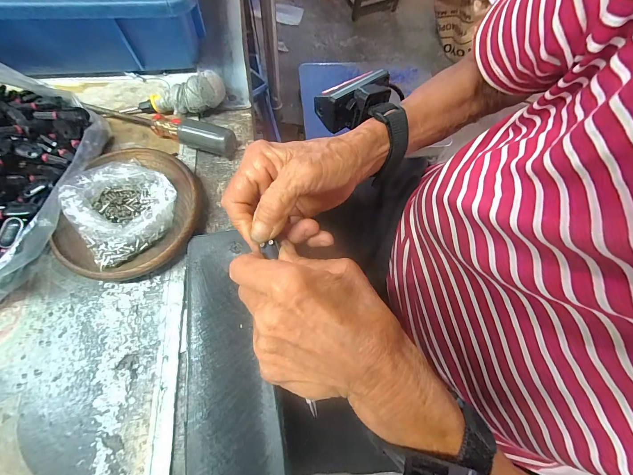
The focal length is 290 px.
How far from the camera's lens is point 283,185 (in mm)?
182

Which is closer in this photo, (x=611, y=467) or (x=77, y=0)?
(x=611, y=467)

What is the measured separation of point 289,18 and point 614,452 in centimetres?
165.3

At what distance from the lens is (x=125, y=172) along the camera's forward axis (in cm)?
23.0

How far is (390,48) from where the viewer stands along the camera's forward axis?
131.5cm

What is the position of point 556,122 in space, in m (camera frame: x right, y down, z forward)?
(0.169, -0.081, 0.202)

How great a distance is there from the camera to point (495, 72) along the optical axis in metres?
0.237

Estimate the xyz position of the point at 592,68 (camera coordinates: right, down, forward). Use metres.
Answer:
(0.172, -0.105, 0.179)

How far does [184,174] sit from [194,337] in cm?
13.5

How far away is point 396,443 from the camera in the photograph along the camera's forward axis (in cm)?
15.3

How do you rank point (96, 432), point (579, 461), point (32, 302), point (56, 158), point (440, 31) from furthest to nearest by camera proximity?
point (440, 31) → point (56, 158) → point (32, 302) → point (96, 432) → point (579, 461)

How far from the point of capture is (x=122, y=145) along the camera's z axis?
0.275 metres

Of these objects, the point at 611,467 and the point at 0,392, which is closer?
the point at 611,467

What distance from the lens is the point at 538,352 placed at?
0.613 ft

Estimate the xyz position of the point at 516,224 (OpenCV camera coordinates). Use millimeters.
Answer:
(130, -8, 185)

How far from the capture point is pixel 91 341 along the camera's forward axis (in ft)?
0.692

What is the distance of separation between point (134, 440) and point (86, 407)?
4.1 centimetres

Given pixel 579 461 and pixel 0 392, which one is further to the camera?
pixel 0 392

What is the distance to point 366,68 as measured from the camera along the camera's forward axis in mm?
1096

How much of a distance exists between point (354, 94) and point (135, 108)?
21.8 centimetres

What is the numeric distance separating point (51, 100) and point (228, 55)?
170mm

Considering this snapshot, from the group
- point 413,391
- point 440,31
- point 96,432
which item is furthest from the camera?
point 440,31

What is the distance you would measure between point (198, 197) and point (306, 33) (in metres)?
1.411
